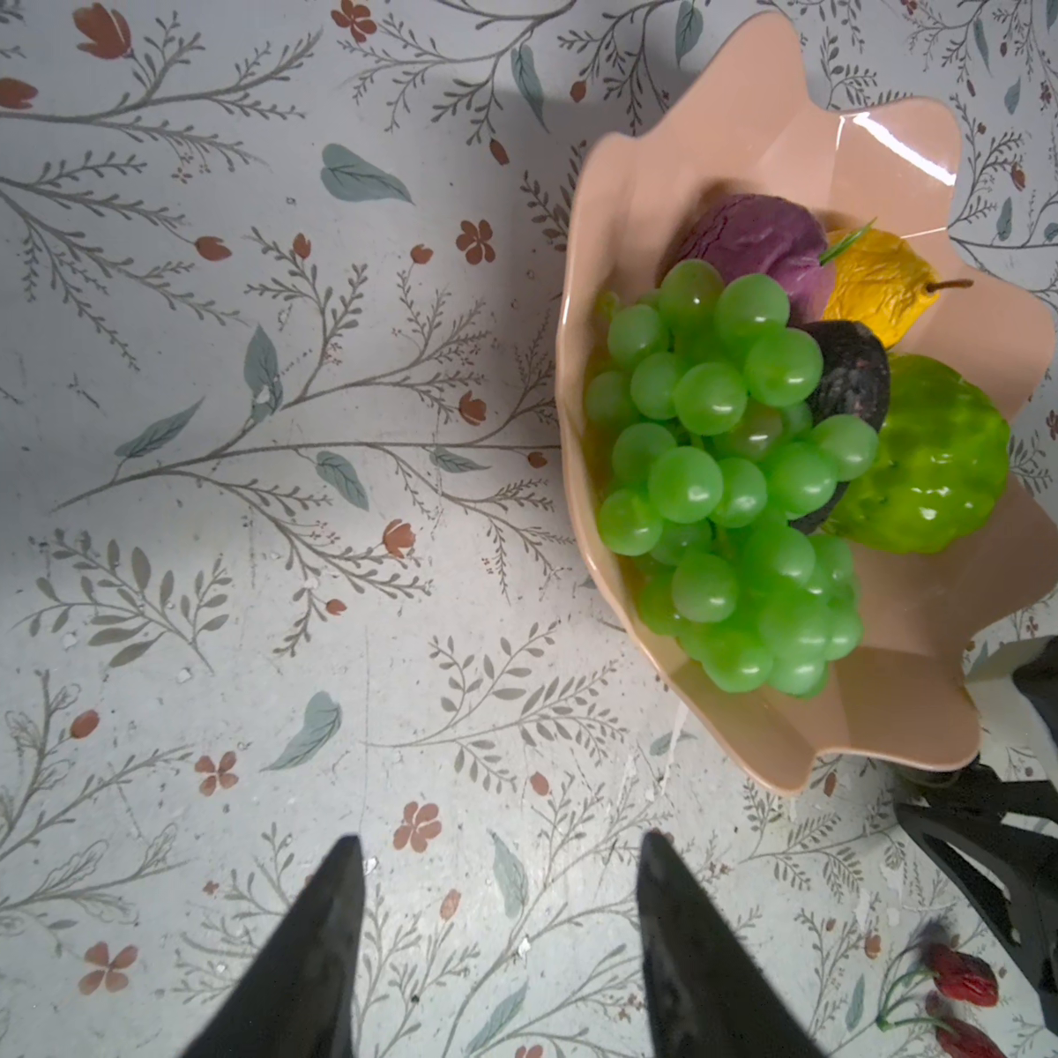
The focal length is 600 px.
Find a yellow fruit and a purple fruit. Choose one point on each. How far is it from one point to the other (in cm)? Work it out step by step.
Yellow fruit: pixel (887, 288), depth ≈ 22.0 cm
Purple fruit: pixel (757, 233), depth ≈ 20.5 cm
Offset across the image ≈ 5.6 cm
Depth offset = 22.0 − 20.5 = 1.5 cm
Straight-line distance = √(offset across the image² + depth offset²) = √(5.6² + 1.5²) = 5.8 cm
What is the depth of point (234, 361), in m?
0.190
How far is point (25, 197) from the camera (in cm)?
17.0
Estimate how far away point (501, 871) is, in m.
0.217
